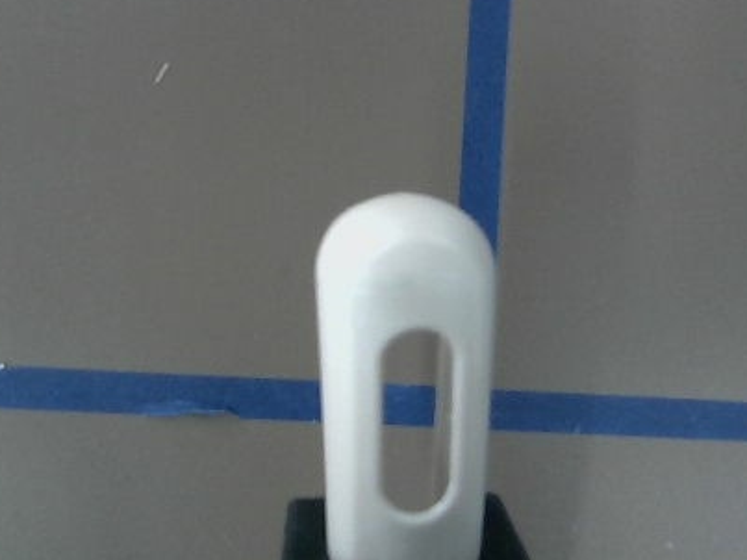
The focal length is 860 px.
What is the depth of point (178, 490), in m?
0.200
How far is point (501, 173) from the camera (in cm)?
20.4
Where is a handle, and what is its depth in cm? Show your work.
Location: (405, 262)
Endpoints: (325, 438), (486, 438)
Size in pixels = 486 − 325 = 161 px
Physical size ≈ 2.5 cm
Distance from the camera = focal length × physical size ÷ size in pixels = 860 × 2.5 ÷ 161 = 13.4 cm
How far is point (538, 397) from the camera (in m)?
0.205
